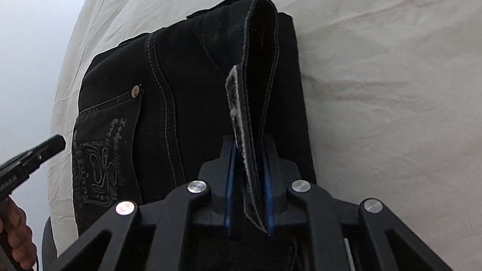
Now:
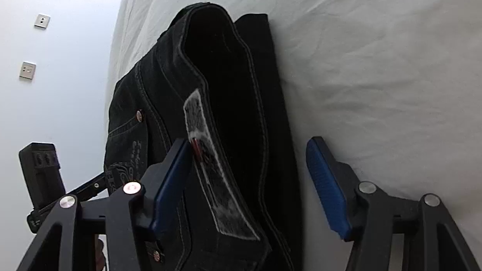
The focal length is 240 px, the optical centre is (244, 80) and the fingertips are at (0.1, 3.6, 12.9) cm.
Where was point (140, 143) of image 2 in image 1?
[124, 121]
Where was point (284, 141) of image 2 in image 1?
[303, 123]
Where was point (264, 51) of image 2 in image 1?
[293, 45]
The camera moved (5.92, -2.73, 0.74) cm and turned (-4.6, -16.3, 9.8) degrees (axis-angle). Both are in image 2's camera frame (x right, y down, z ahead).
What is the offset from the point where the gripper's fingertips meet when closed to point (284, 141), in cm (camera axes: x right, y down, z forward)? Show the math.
Match in image 1: (303, 123)
Lens distortion: small
Without the rotation = (303, 123) rotated by (4.6, 16.3, -9.8) degrees = (388, 89)
Parallax in x = 388 − 284 = 104 px
Pixels from centre = 388 − 244 = 144 px
Depth = (focal length × move right − pixels from centre × move ahead) / parallax = (240 × 5.92 − 144 × 0.74) / 104 = (1420.8 − 106.56) / 104 = 1314.24 / 104 = 12.6 cm
Right of the camera = (x − centre x) × depth / focal length = (284 − 244) × 12.6 / 240 = 2.1 cm
Down from the camera = (y − centre y) × depth / focal length = (141 − 80) × 12.6 / 240 = 3.2 cm
Offset = (right, down, depth) − fingertips = (2.1, 3.2, 12.6) − (0.1, 3.6, 12.9) = (2.0, -0.4, -0.3) cm
Would closing now pinch that exact spot? maybe
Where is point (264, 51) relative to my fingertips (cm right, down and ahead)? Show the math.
Match in image 1: (293, 45)
Lens distortion: small
Without the rotation = (293, 45) rotated by (4.6, 16.3, -9.8) degrees = (362, 5)
Parallax in x = 362 − 264 = 98 px
Pixels from centre = 362 − 244 = 118 px
Depth = (focal length × move right − pixels from centre × move ahead) / parallax = (240 × 5.92 − 118 × 0.74) / 98 = (1420.8 − 87.32) / 98 = 1333.48 / 98 = 13.6 cm
Right of the camera = (x − centre x) × depth / focal length = (264 − 244) × 13.6 / 240 = 1.1 cm
Down from the camera = (y − centre y) × depth / focal length = (51 − 80) × 13.6 / 240 = -1.6 cm
Offset = (right, down, depth) − fingertips = (1.1, -1.6, 13.6) − (0.1, 3.6, 12.9) = (1.0, -5.2, 0.7) cm
Would closing now pinch that exact spot? no
